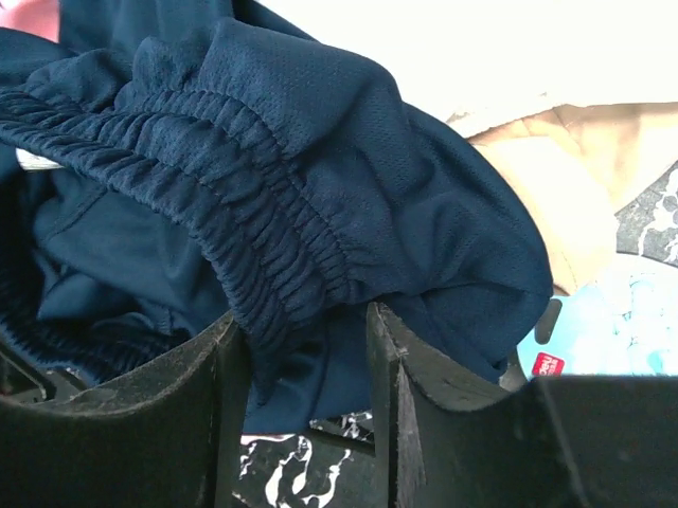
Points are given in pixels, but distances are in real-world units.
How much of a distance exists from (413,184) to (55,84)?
0.13 metres

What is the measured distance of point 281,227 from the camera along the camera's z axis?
0.13 meters

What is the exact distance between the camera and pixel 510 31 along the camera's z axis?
16.5cm

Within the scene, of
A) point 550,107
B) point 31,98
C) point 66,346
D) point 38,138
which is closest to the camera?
point 38,138

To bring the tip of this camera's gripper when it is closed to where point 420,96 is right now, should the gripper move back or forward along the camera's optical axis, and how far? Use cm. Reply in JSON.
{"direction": "forward", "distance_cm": 2.9}

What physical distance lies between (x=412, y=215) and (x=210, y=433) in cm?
9.1

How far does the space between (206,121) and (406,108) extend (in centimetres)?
6.8

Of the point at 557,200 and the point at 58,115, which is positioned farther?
the point at 557,200

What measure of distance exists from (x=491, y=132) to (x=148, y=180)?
141 millimetres

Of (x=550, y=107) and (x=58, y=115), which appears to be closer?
(x=58, y=115)

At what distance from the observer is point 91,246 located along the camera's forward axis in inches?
7.57

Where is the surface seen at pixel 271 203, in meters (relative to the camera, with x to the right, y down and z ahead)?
(-0.018, -0.014, 0.126)

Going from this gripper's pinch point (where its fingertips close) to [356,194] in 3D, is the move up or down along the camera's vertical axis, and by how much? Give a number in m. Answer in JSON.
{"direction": "up", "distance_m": 0.037}

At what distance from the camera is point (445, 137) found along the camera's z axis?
0.500 ft

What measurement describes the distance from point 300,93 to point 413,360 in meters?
0.08

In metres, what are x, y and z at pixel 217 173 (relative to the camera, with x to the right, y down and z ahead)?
(-0.032, -0.021, 0.119)

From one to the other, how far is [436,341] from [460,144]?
66 millimetres

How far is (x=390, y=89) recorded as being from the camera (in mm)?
144

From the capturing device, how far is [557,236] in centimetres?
16.4

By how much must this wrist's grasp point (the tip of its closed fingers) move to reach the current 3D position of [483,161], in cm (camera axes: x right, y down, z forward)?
(5.8, -5.0, 0.5)

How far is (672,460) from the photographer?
0.03 metres

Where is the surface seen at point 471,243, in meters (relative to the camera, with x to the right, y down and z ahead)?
(0.043, -0.003, 0.148)

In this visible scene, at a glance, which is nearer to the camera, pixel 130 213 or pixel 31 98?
pixel 31 98

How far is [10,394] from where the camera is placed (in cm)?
38.9

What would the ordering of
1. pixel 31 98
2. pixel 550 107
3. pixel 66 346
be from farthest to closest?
pixel 66 346 > pixel 550 107 > pixel 31 98

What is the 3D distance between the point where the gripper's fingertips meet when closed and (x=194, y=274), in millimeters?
55

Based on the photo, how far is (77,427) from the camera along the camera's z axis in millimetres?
43
